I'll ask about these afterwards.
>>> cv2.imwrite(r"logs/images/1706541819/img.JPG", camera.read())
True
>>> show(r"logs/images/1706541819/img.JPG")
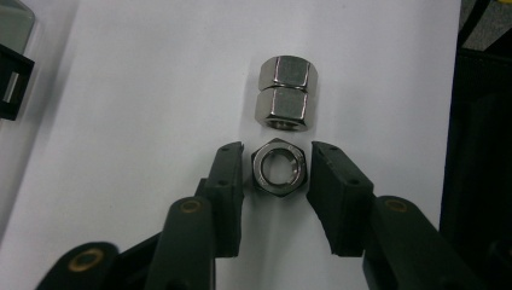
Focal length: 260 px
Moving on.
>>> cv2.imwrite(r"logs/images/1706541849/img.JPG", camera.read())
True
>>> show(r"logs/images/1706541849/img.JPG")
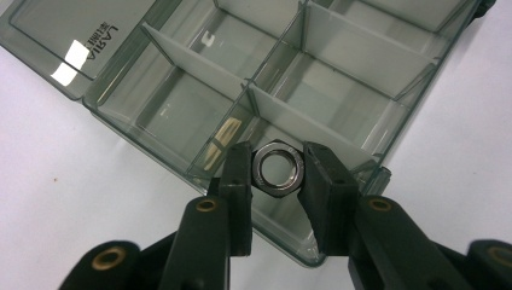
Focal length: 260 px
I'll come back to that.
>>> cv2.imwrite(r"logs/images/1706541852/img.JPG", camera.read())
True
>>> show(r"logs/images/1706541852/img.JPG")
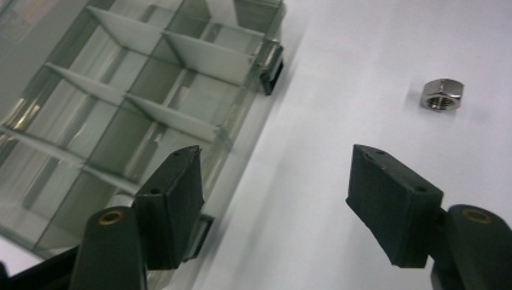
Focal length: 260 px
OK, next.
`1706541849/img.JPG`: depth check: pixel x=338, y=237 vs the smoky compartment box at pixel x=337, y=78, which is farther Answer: The smoky compartment box at pixel x=337, y=78.
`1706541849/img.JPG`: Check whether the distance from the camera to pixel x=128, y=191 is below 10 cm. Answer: Nope.
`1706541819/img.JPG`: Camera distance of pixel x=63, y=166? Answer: 11.2 cm.
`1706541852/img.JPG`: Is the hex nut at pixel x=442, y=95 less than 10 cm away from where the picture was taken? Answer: Nope.
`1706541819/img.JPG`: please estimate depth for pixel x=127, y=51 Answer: 11.9 cm.
